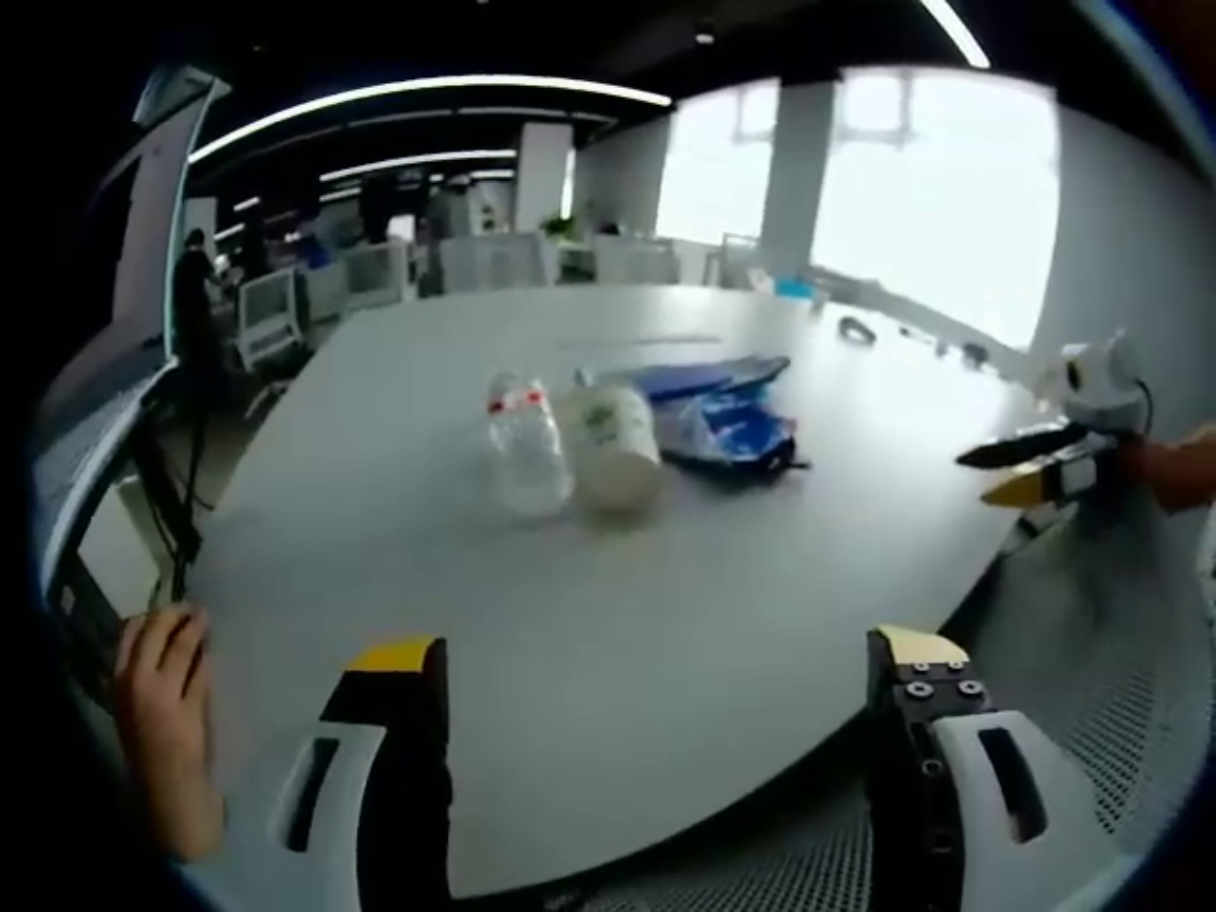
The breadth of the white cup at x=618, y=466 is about 5 centimeters.
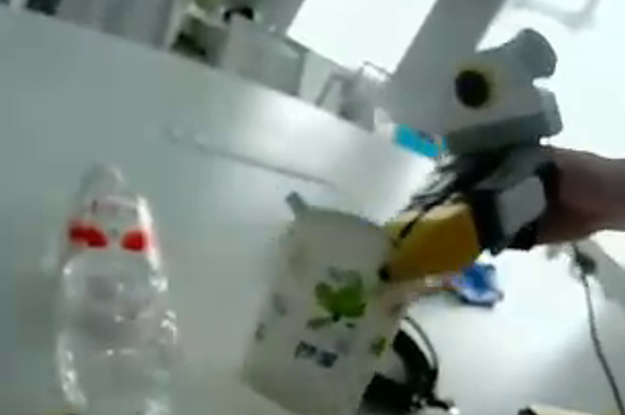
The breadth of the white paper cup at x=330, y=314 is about 6 centimeters.
